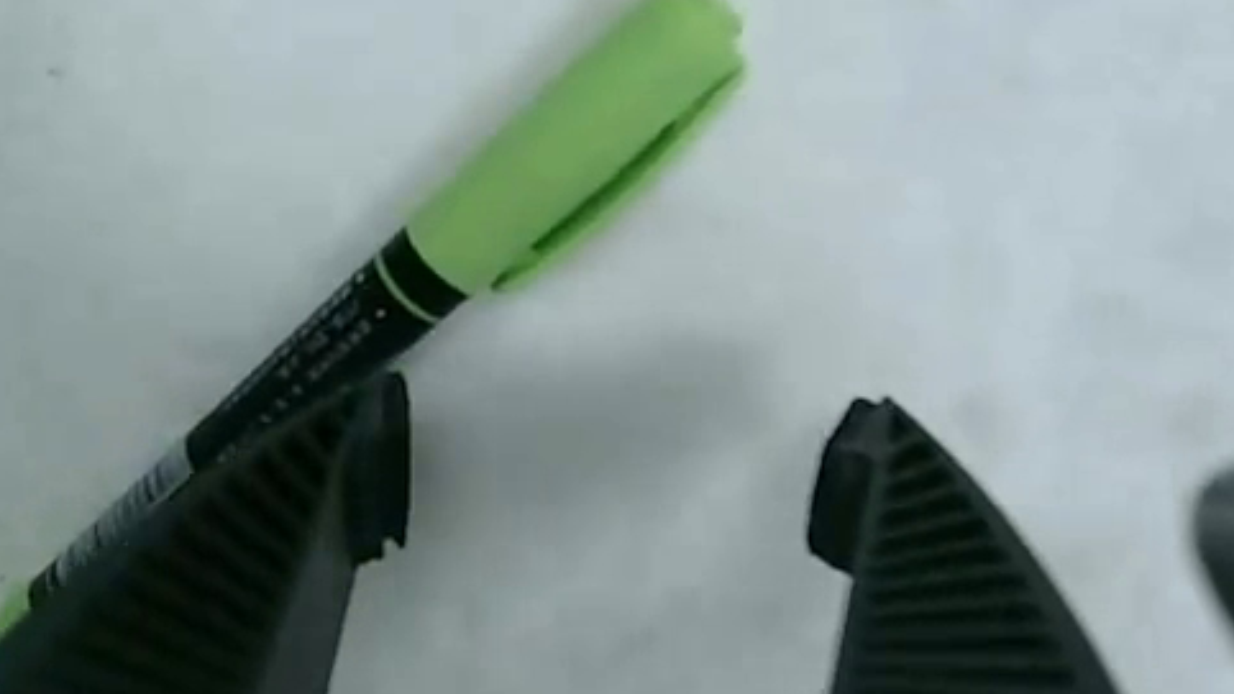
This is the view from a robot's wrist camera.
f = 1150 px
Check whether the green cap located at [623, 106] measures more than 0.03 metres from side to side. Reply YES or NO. NO
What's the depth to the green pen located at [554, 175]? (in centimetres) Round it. It's 13 centimetres away.
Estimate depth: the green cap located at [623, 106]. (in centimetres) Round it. The camera is 12 centimetres from the green cap located at [623, 106].
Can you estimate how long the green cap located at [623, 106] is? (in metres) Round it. Estimated 0.04 metres.
